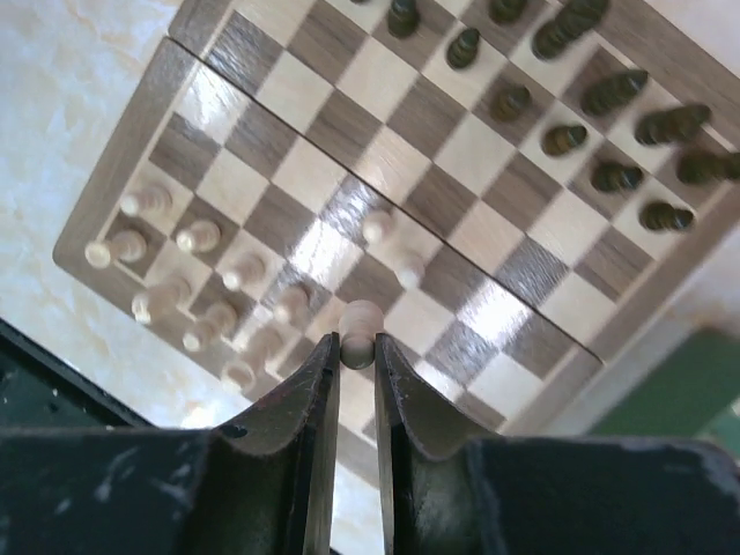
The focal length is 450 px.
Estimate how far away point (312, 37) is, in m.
0.221
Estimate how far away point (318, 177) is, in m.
0.236
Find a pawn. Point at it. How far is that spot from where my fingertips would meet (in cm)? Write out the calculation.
Where the fingertips would meet: pixel (358, 342), depth: about 14.9 cm
Pawn: pixel (127, 248), depth: about 24.0 cm
Ahead = object depth - fingertip depth = 24.0 - 14.9 = 9.1 cm
Right of the fingertips: about -12.5 cm
Down from the fingertips: about -3.8 cm
Distance = sqrt(ahead^2 + right^2 + down^2) = sqrt(9.1^2 + (-12.5)^2 + (-3.8)^2) = 15.9 cm
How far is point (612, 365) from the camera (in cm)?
27.3
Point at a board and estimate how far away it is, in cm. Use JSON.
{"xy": [283, 118], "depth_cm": 23.0}
